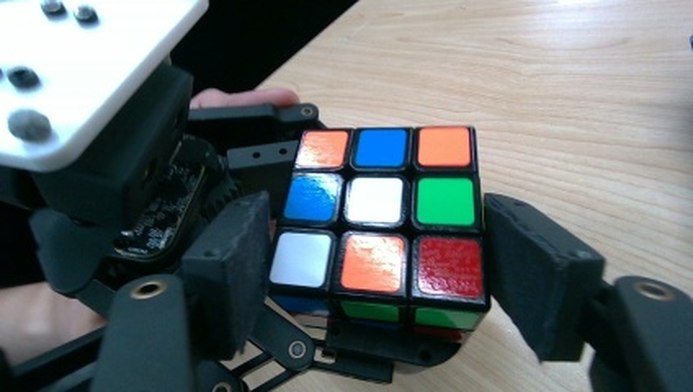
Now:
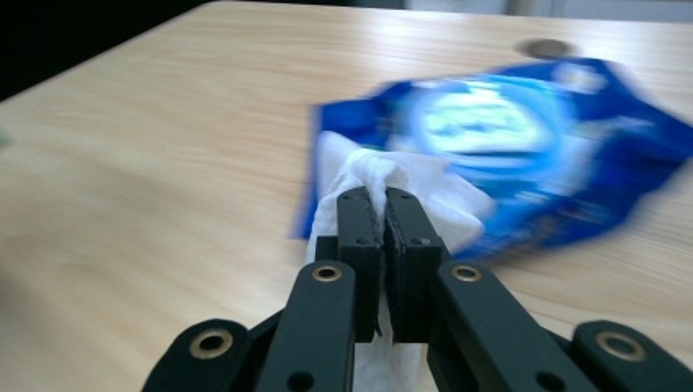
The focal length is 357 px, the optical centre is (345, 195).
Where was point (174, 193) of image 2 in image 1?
hidden
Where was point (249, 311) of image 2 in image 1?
hidden
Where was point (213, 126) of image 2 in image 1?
[484, 86]
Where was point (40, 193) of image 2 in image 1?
hidden
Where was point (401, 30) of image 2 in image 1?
out of view
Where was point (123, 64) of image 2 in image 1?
[348, 36]
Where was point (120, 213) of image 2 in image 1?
hidden
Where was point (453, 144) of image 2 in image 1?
out of view
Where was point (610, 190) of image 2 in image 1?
out of view
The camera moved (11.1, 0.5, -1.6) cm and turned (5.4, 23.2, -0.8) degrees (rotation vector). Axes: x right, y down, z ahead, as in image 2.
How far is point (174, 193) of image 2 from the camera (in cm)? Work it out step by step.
In image 1: hidden, so can't triangulate
Depth: about 26.5 cm
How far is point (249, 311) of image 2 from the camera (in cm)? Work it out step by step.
In image 1: hidden, so can't triangulate
Depth: about 18.8 cm
